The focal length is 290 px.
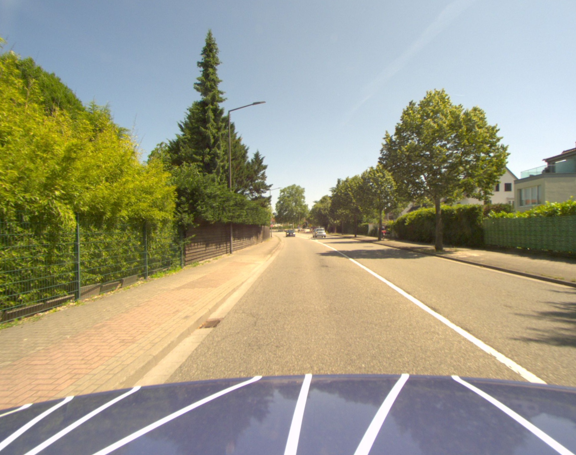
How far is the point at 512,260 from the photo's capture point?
1112cm

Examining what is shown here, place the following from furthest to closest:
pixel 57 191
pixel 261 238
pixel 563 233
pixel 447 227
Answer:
pixel 261 238, pixel 447 227, pixel 563 233, pixel 57 191

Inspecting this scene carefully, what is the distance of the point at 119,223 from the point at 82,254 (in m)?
1.38

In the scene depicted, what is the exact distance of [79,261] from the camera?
652 centimetres

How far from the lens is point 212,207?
41.8ft

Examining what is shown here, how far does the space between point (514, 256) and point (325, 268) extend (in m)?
9.15

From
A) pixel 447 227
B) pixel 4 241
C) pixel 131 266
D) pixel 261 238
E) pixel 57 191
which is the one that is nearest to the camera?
pixel 4 241

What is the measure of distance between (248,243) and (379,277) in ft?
50.5

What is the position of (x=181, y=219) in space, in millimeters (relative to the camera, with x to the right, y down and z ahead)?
(-3875, -309, 10927)

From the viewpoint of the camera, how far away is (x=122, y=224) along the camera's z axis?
8.03 meters

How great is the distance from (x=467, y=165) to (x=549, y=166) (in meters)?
29.1

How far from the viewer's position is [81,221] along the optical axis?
6594 millimetres

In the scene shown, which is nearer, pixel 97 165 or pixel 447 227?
pixel 97 165

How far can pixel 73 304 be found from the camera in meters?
6.28

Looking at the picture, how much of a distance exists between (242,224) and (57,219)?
1285 centimetres

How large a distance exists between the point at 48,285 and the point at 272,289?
4744 millimetres

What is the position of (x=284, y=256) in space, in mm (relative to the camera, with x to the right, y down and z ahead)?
(-124, 1741, 17089)

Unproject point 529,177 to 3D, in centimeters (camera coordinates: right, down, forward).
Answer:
(2677, -552, 2968)

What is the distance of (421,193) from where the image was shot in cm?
1656

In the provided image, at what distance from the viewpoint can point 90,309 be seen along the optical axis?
6.23 meters

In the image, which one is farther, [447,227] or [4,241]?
[447,227]

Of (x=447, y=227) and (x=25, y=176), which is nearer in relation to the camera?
(x=25, y=176)

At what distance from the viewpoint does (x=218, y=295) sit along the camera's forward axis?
7200 millimetres
